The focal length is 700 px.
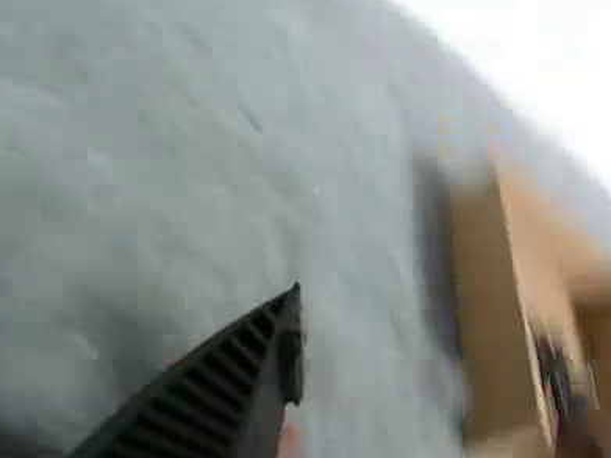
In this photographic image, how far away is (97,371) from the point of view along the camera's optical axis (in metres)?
0.207

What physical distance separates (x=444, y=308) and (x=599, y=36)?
0.370 meters

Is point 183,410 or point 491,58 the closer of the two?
point 183,410

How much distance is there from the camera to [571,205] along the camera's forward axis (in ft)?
1.712

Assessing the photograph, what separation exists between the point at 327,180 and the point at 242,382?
0.222 m

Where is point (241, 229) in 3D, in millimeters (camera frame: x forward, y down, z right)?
(273, 0, -25)

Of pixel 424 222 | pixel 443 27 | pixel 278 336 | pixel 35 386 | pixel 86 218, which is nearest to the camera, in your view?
pixel 278 336

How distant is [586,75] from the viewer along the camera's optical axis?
2.051ft

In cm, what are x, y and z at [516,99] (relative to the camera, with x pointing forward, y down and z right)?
(55.3, -10.3, 16.8)

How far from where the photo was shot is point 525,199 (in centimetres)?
43.3

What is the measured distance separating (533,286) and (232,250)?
21.8 cm

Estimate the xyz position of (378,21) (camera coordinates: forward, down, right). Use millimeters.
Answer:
(449, -134, 47)

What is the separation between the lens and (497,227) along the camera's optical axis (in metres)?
0.336

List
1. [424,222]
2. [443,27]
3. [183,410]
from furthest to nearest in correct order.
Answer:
1. [443,27]
2. [424,222]
3. [183,410]

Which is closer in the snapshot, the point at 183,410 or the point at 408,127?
the point at 183,410

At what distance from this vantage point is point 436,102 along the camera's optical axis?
0.447 metres

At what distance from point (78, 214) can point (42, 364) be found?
0.051m

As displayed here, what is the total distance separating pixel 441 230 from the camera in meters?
0.373

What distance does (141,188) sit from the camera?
0.817 feet

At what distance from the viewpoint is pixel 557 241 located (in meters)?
0.448

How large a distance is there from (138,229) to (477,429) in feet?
0.550

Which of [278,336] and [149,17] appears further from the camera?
[149,17]

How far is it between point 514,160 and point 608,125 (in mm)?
254
